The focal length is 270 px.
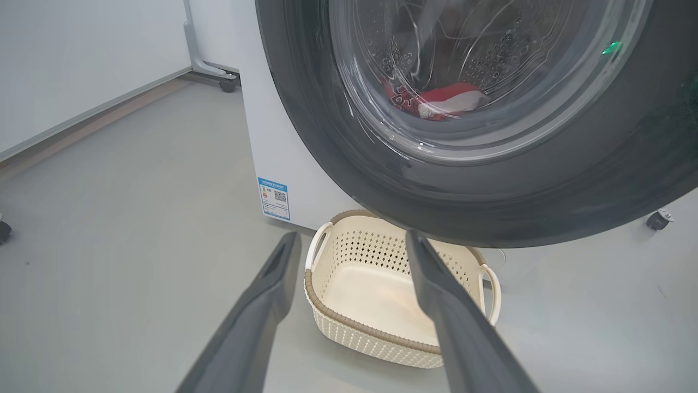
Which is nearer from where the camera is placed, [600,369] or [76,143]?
[600,369]

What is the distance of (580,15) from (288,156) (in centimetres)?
36.9

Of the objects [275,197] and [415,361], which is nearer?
[415,361]

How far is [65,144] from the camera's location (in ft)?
1.99

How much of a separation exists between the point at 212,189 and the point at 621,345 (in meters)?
0.86

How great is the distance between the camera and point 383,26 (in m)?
0.29

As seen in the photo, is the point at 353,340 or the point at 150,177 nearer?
the point at 353,340

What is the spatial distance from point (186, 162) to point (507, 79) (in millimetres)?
642

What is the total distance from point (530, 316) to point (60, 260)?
2.685 ft

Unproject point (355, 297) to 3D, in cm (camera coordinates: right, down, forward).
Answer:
(1.0, 18.5, 45.5)

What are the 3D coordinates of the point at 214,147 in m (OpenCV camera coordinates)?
(-0.338, -0.106, 0.665)

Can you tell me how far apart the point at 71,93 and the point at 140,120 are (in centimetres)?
15.8

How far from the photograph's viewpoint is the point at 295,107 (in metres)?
0.32

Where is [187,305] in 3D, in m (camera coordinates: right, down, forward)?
(-0.249, 0.179, 0.403)

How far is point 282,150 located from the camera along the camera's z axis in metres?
0.41

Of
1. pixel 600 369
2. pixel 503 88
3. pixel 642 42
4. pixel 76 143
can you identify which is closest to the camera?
pixel 642 42

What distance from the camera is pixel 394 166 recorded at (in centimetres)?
32.7

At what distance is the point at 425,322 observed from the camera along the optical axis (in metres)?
0.45

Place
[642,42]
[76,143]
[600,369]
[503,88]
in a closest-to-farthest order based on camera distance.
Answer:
[642,42]
[503,88]
[600,369]
[76,143]

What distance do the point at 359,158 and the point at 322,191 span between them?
13.1 cm

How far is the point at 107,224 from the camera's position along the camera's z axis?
1.550ft

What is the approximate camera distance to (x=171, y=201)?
1.751ft

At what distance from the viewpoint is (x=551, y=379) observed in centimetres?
41.0
